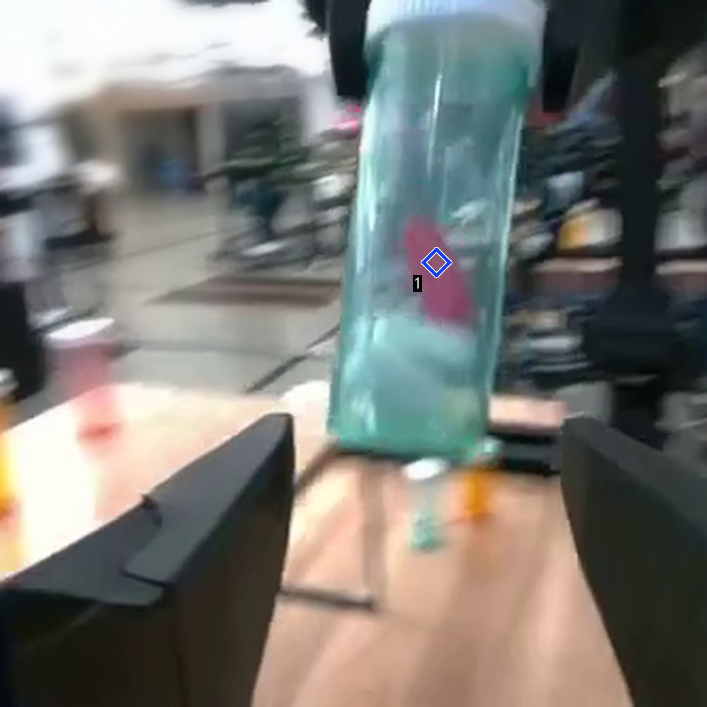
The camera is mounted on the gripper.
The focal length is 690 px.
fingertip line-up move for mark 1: Left: 1 mm and up: 30 mm.
